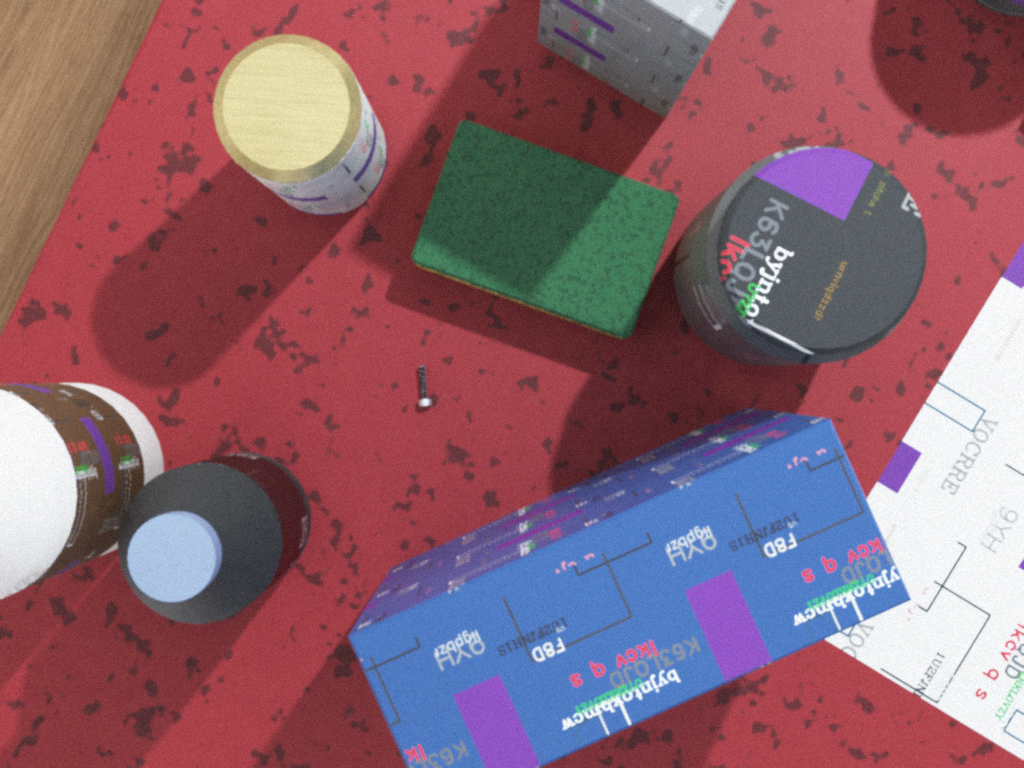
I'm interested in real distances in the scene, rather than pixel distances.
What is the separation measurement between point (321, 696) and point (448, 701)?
0.21m

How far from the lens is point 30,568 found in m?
0.57

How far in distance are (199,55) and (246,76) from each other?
0.14 m

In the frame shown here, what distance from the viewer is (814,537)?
0.55 m

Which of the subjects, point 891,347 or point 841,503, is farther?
point 891,347

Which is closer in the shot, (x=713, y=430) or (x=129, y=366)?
(x=713, y=430)

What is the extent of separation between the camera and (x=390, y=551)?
749mm

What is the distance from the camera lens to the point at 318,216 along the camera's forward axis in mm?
748

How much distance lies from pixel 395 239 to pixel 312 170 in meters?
0.14

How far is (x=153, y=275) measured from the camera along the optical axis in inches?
29.45

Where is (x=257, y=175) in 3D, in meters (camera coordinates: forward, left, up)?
(0.618, 0.091, 0.074)

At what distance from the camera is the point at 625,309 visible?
2.359ft

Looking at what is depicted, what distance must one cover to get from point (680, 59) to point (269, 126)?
150mm

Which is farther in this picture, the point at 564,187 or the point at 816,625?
the point at 564,187

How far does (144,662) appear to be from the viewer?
0.75 metres

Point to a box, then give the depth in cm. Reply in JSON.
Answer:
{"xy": [625, 595], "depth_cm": 54.8}

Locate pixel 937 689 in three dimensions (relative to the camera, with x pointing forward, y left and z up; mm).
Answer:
(749, -184, -132)

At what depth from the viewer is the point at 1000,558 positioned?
0.75 metres

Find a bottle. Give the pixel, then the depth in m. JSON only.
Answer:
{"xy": [213, 536], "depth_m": 0.596}
